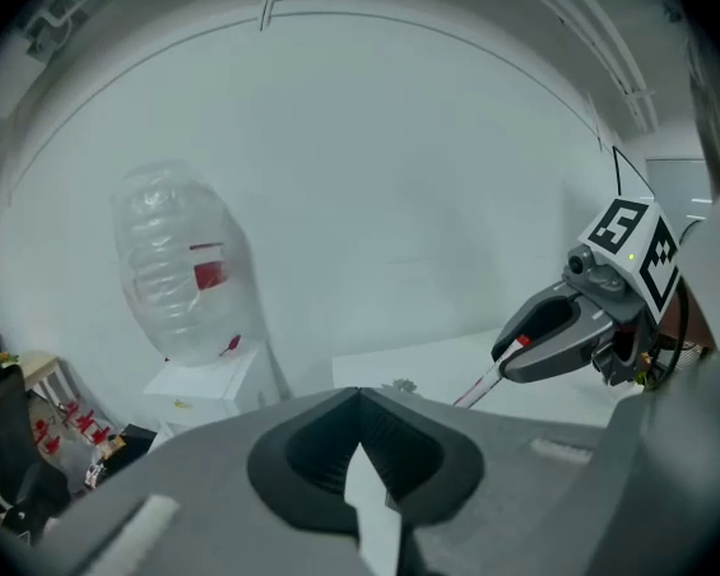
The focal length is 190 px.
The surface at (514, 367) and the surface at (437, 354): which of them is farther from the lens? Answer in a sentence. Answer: The surface at (437, 354) sits farther back.
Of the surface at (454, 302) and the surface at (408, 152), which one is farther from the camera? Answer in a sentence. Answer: That's the surface at (454, 302).
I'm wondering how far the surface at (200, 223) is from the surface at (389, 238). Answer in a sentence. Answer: I get 0.518 meters.
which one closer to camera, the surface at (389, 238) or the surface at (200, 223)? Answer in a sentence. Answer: The surface at (200, 223) is nearer the lens.
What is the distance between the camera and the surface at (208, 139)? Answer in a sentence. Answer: It's about 0.416 meters away.
